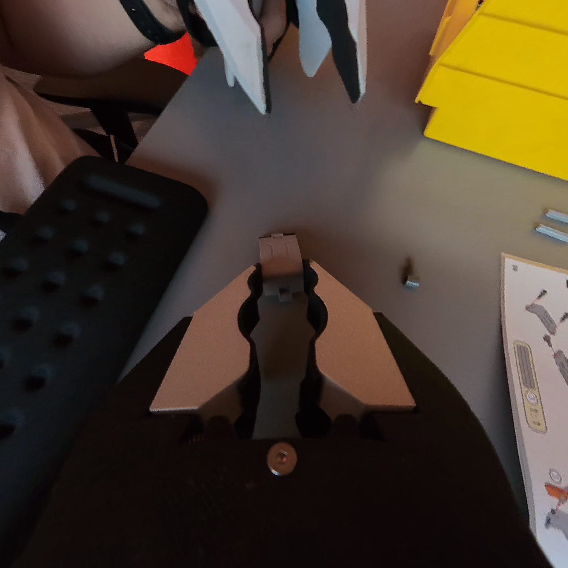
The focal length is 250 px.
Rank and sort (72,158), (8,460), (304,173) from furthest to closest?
(72,158) > (304,173) > (8,460)

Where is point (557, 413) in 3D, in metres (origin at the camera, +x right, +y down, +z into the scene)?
(0.143, 0.067, 0.126)

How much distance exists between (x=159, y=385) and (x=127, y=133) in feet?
1.751

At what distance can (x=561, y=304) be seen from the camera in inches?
6.09

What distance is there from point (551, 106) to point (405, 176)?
0.281ft

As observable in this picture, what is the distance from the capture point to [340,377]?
0.231ft

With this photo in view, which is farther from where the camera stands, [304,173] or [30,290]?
[304,173]

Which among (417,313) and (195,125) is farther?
(195,125)

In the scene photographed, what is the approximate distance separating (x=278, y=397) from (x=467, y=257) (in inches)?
6.12

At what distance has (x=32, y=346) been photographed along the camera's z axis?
4.90 inches

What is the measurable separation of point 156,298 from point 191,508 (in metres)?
0.125

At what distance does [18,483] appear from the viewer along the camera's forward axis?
0.351 feet

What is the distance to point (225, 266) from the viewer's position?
16.3cm

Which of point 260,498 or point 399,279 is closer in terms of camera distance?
point 260,498

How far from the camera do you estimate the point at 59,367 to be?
12.2 cm

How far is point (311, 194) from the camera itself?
18.5 cm

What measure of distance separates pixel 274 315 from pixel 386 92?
0.227 m

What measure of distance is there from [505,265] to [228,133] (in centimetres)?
22.7

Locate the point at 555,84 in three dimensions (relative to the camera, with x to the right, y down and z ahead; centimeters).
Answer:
(15.8, -11.6, 14.3)

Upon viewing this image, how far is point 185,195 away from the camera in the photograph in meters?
0.162

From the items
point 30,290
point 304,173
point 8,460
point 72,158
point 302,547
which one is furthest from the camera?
point 72,158

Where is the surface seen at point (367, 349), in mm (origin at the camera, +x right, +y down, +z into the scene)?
(27, 21, 79)

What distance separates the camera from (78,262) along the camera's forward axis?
141 millimetres
